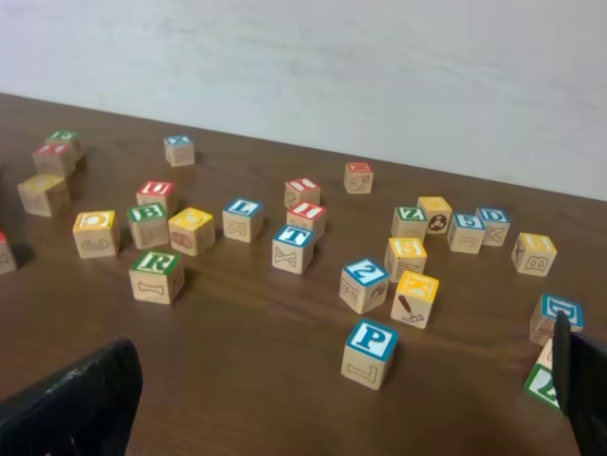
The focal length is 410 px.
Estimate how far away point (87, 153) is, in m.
0.537
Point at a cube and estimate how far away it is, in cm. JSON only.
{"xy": [374, 337], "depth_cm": 28.1}
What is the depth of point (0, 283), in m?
0.327
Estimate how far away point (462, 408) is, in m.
0.277
